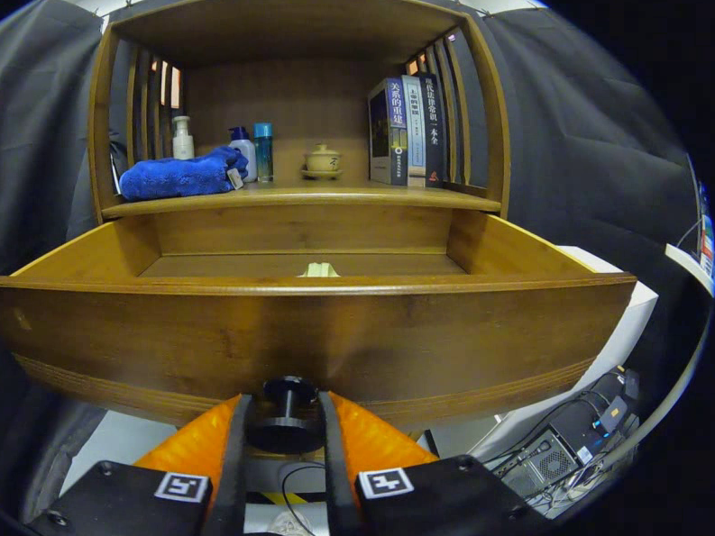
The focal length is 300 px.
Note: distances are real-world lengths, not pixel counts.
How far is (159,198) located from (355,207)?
297mm

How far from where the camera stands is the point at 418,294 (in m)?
0.13

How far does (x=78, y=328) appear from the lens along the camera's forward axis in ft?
0.37

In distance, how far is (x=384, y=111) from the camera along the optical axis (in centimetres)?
50.1

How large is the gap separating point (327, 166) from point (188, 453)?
60.8 cm

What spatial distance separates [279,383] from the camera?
0.444ft

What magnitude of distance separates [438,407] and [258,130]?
613 millimetres

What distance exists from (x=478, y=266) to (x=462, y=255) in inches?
2.02

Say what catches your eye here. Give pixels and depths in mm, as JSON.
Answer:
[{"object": "small pot", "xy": [323, 160], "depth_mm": 579}, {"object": "drawer", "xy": [305, 333], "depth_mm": 131}, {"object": "countertop", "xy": [296, 201], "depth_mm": 337}, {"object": "blue towel", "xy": [178, 176], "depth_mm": 325}]

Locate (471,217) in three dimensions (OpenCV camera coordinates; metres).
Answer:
(0.172, -0.085, 0.413)

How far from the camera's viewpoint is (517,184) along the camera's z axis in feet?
3.69

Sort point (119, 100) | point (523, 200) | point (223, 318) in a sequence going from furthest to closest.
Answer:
point (523, 200) > point (119, 100) > point (223, 318)

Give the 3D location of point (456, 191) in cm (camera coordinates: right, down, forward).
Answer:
(18.2, -15.4, 49.1)

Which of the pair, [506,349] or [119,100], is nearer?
[506,349]

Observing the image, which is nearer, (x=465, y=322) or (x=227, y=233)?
(x=465, y=322)

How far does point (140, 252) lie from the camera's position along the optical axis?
0.36 metres

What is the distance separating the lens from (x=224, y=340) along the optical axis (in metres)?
0.13

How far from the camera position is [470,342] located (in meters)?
0.15
